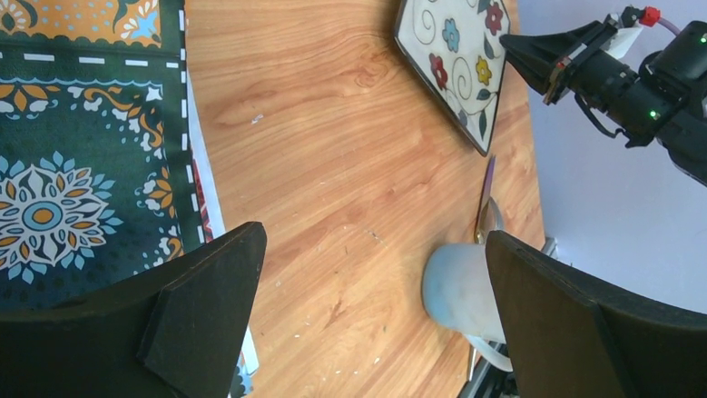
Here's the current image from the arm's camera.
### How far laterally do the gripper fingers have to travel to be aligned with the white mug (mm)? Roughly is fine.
right by 73

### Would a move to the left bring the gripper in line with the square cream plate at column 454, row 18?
no

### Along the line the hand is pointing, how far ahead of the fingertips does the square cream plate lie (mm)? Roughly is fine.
322

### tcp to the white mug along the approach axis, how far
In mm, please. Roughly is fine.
73

